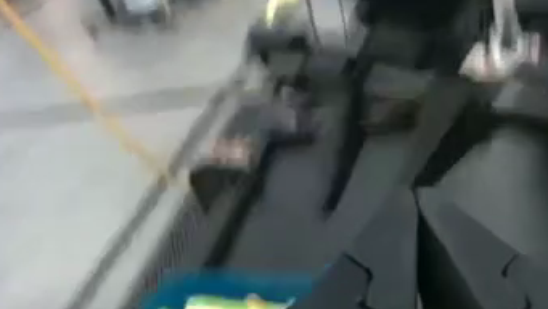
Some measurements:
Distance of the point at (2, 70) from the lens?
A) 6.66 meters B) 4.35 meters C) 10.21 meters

B

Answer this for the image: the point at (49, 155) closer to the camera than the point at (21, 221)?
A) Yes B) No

B

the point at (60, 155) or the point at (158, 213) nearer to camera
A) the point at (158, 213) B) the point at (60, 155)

A

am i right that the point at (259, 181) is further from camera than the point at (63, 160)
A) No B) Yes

A

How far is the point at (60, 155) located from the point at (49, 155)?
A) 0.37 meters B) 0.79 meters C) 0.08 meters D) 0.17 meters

C

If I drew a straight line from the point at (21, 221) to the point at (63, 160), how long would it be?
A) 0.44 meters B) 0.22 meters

A

